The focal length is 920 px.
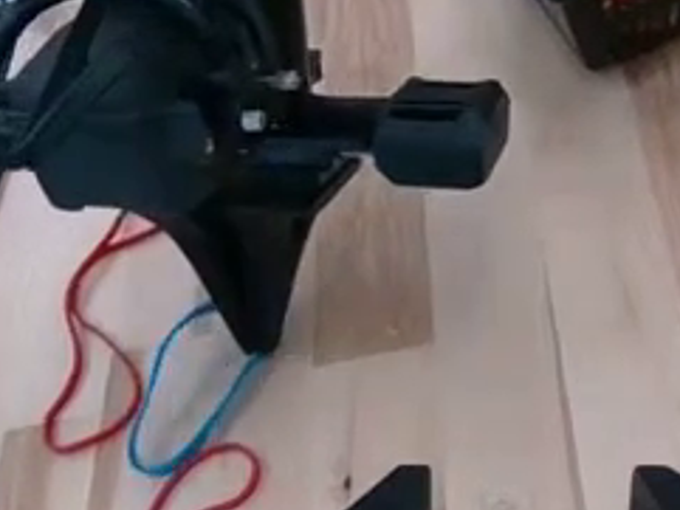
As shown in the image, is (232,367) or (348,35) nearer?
(232,367)

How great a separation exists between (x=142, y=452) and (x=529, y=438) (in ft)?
0.476

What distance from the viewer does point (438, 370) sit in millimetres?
319

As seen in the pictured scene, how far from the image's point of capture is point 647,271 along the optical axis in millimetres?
313

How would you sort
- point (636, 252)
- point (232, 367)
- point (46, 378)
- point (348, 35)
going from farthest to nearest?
point (348, 35)
point (46, 378)
point (232, 367)
point (636, 252)

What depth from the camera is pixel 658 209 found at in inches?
12.91

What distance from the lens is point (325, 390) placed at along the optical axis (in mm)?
331

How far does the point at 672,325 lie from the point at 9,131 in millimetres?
222

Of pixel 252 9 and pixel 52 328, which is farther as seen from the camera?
pixel 52 328

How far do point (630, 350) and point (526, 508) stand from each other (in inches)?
2.55

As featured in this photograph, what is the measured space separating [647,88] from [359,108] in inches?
5.65

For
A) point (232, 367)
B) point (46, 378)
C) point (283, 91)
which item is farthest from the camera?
point (46, 378)

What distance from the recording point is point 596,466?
0.904 feet

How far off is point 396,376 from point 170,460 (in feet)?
0.286

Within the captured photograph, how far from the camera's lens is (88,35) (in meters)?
0.275

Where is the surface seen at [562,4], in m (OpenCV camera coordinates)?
(0.084, -0.093, 0.344)

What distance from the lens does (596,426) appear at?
284mm

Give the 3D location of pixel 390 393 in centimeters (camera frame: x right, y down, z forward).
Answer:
(1.8, 4.9, 32.0)

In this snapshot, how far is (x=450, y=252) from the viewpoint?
0.351m

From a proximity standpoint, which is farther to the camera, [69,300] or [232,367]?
[69,300]

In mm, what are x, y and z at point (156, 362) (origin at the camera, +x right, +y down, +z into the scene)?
(-71, 43, 368)

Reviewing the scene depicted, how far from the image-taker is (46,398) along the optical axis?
14.87 inches

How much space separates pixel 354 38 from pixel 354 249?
0.435 feet
